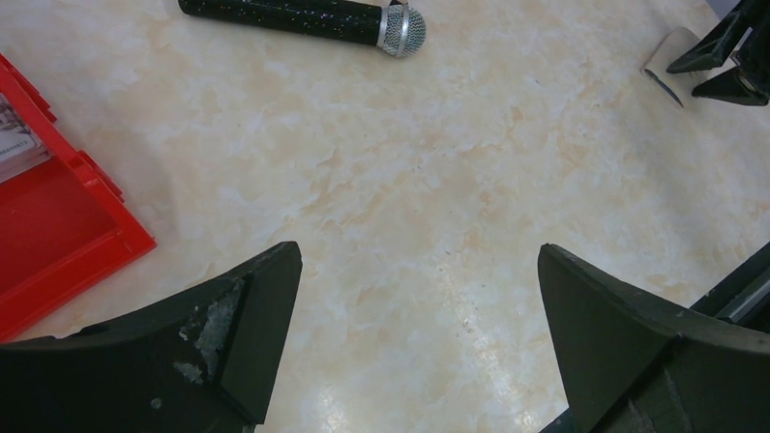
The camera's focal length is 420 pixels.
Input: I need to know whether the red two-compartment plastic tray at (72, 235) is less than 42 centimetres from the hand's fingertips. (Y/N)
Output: Y
